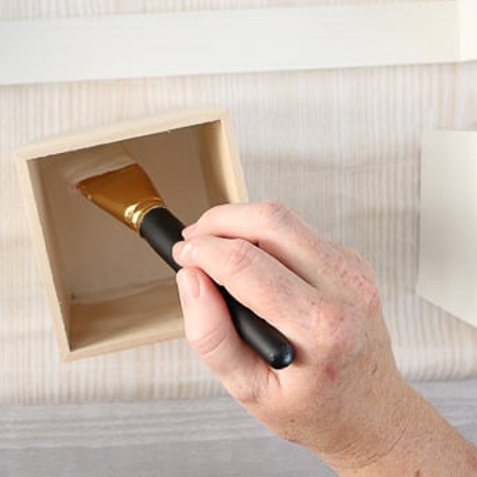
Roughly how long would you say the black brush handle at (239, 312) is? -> about 9.2 centimetres
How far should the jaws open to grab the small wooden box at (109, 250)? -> about 10.8 centimetres
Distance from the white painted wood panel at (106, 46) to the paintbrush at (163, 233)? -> about 14.6 centimetres
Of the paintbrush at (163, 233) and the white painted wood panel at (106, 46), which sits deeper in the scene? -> the white painted wood panel
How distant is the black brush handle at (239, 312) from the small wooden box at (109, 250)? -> about 17.1 centimetres
